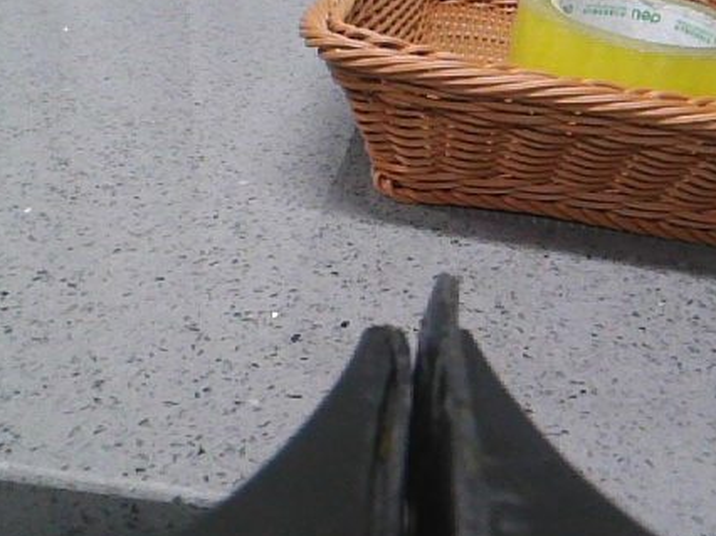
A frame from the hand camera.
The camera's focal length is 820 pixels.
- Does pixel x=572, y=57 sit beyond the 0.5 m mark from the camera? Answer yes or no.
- No
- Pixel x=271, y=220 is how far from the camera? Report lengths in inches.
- That's 11.7 in.
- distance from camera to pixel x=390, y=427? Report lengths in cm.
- I'd say 9.5 cm.
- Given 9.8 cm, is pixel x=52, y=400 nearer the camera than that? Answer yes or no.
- No
